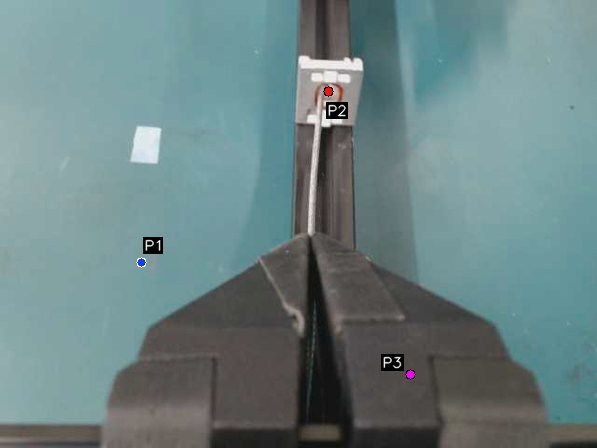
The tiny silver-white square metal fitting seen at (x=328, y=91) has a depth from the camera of 19.3 cm.
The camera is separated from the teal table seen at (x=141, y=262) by 22.3 cm.
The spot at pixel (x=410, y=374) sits 7.5 cm from the camera.
